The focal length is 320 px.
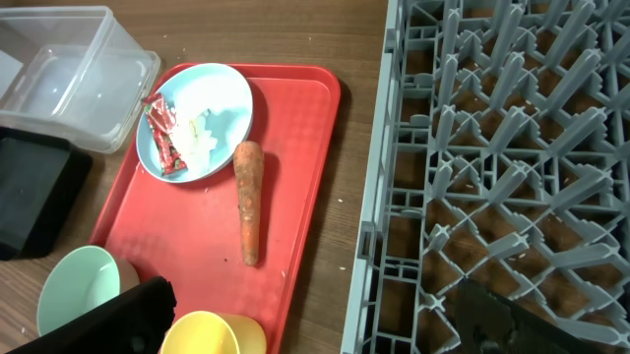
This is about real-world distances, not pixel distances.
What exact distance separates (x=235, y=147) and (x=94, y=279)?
0.257 metres

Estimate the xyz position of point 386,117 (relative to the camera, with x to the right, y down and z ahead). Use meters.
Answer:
(0.067, -0.052, 0.285)

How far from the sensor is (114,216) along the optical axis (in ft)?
1.455

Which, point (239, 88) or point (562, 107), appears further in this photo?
point (239, 88)

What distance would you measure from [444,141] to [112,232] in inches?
17.25

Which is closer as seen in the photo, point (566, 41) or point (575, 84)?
point (575, 84)

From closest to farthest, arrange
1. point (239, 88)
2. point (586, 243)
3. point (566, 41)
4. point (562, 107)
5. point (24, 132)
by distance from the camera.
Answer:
point (586, 243) < point (566, 41) < point (562, 107) < point (239, 88) < point (24, 132)

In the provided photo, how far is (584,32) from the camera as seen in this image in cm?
32.6

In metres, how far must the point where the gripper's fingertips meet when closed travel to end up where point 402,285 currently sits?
0.248

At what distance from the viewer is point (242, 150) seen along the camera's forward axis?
14.90 inches

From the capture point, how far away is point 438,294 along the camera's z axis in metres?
0.294

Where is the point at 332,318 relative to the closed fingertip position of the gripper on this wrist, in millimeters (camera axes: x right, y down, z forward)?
(21, 111, 231)

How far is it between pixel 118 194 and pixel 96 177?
70 mm

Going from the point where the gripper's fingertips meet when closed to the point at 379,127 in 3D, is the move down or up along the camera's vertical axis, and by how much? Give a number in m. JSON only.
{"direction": "up", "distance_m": 0.076}

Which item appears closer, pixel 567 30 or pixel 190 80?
pixel 567 30

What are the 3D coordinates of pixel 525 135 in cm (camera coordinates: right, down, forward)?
(21.6, -4.2, 32.1)

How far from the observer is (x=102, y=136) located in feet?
1.541

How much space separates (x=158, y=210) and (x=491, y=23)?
470 mm

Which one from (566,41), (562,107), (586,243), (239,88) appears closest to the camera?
(586,243)

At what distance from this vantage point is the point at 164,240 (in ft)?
1.341

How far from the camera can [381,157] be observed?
267 mm

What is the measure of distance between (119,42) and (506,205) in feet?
1.790

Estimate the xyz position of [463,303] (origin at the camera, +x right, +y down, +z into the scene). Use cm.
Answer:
(4.3, 3.6, 9.0)

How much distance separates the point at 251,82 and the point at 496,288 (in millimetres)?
388

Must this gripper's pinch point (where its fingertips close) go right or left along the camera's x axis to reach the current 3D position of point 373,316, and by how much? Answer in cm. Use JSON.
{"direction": "right", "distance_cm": 6.0}

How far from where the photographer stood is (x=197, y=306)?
14.42 inches

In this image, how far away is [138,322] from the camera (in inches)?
3.02
